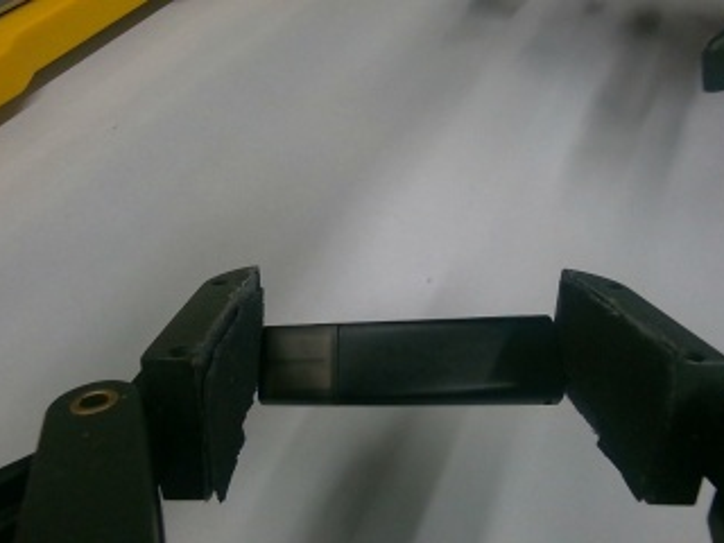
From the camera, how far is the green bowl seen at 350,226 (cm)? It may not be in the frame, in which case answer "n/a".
n/a
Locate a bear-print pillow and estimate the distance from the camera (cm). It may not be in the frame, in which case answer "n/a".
n/a
